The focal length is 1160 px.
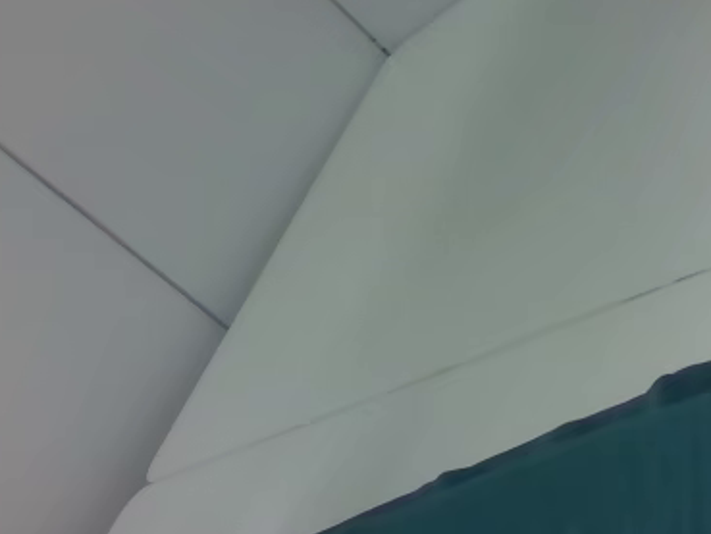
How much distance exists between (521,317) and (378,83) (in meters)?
0.683

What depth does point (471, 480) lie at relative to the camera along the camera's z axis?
0.557 m

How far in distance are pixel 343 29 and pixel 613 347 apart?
2.677 feet

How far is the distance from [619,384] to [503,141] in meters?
0.358

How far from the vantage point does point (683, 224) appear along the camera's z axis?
57.0cm

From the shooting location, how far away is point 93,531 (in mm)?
1018

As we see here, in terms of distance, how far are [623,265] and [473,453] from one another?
0.402 feet

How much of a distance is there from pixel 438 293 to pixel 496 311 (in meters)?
0.090

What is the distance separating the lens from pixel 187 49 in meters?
1.182

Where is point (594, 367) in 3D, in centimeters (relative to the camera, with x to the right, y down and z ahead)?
(11.3, 4.7, 54.7)

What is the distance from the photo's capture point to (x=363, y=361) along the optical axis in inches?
30.79

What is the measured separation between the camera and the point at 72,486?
1.020 metres

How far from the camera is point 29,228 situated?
1.056 m

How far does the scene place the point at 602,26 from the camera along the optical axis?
843 mm

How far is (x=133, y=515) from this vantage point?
94.9 centimetres

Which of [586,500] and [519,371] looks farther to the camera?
[519,371]

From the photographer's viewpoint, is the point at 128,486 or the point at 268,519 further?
the point at 128,486

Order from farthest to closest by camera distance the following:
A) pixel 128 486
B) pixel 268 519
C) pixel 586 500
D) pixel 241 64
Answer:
1. pixel 241 64
2. pixel 128 486
3. pixel 268 519
4. pixel 586 500

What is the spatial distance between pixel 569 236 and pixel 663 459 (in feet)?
0.764

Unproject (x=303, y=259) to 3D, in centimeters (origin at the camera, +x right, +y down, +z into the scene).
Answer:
(-4.7, -0.7, 105.4)

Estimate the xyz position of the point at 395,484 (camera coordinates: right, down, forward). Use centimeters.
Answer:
(2.2, 11.7, 62.6)

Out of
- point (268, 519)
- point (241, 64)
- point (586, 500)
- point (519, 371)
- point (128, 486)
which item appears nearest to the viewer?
point (586, 500)

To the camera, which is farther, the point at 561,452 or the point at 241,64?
the point at 241,64
